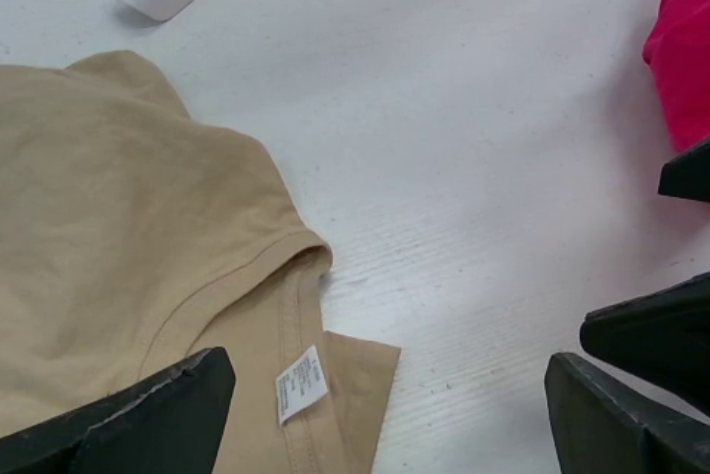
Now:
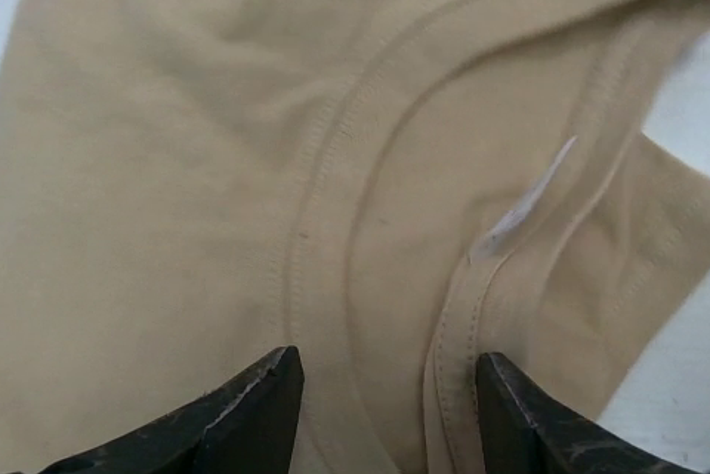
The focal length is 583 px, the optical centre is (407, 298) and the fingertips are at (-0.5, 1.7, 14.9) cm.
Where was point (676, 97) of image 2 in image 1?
[330, 304]
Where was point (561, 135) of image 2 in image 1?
[279, 345]
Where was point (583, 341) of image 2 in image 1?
[345, 453]
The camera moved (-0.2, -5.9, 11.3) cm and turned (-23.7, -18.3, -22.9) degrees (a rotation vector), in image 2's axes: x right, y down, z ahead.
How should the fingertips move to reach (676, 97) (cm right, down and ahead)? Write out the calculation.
Match in image 1: (330, 304)
Lens distortion: small
Corrected for the turn = (330, 304) rotated by (23.7, 18.3, 22.9) degrees = (574, 58)
Parallax in x = 574 - 676 = -102 px
Pixels from centre = 574 - 407 = 167 px
Depth = (focal length * move right - pixels from centre * move ahead) / parallax = (583 * (-0.2) - 167 * 11.3) / (-102) = (-116.6 - 1887.1) / (-102) = -2003.7 / (-102) = 19.6 cm
Right of the camera: about 9.2 cm
Down from the camera: about -6.9 cm
From the fingertips = (right, down, depth) - fingertips = (9.2, -6.9, 19.6) - (-0.5, 1.7, 14.9) = (9.7, -8.6, 4.7) cm
Between the fingers? no
